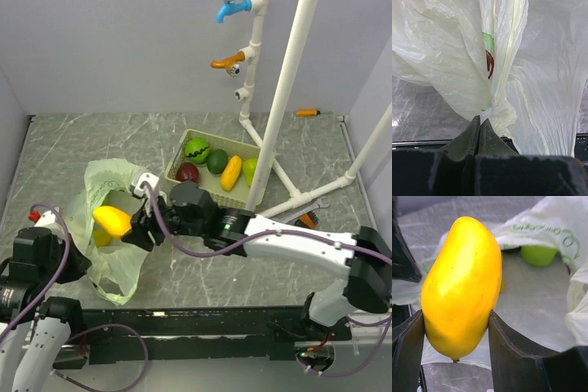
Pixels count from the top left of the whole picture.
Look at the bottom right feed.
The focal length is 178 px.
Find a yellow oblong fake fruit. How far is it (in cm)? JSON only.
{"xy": [461, 286], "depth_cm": 12.5}
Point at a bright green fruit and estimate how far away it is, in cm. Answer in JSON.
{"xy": [537, 255], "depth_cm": 35.0}
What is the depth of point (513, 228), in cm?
23.0
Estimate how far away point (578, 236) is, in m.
0.21
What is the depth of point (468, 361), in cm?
23.4
